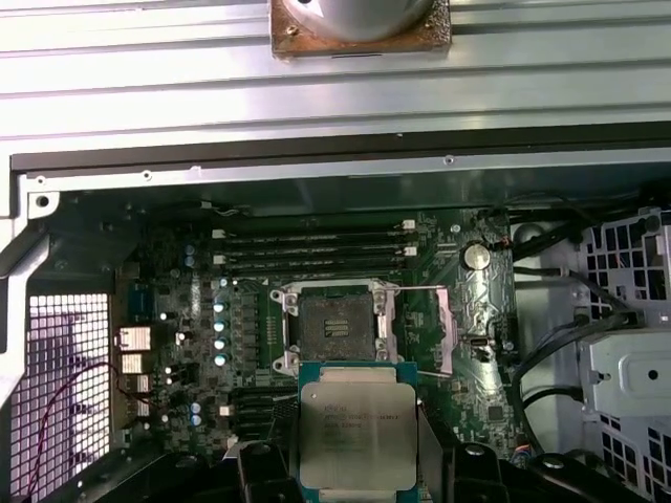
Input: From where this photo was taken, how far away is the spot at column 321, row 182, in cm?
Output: 24.2 cm
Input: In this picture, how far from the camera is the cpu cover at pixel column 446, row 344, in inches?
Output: 12.8 in
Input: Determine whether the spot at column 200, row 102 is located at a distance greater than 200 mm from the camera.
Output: Yes
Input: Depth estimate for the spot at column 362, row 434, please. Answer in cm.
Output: 15.2 cm
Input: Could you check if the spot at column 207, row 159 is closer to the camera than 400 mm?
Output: Yes
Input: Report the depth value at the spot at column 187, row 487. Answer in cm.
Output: 9.2 cm
